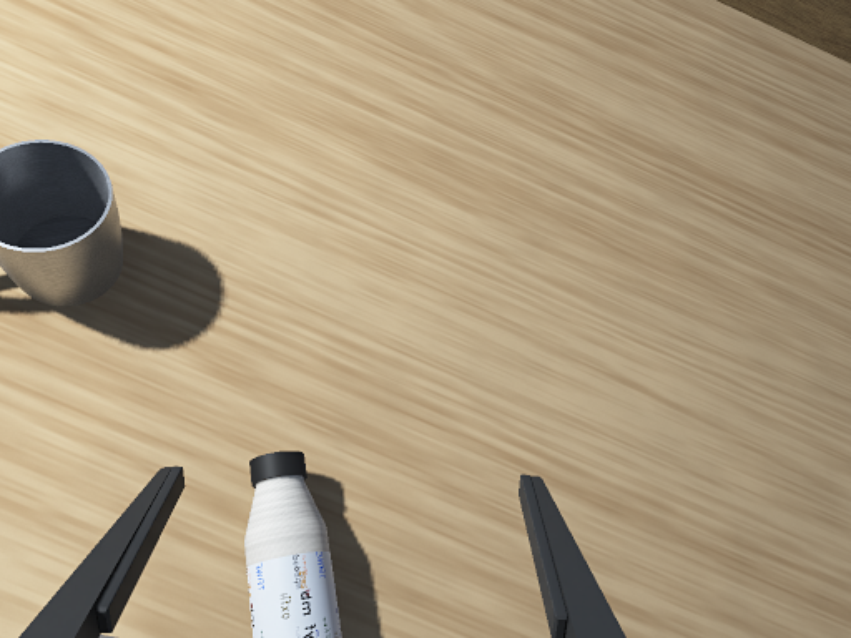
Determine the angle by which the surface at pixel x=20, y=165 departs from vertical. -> about 1°
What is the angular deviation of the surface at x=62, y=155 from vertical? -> about 1°
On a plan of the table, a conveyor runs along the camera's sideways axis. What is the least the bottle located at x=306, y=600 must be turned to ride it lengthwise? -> about 78°
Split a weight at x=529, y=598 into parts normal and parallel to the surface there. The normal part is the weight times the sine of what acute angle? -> about 90°
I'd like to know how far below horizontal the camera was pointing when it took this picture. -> about 61°
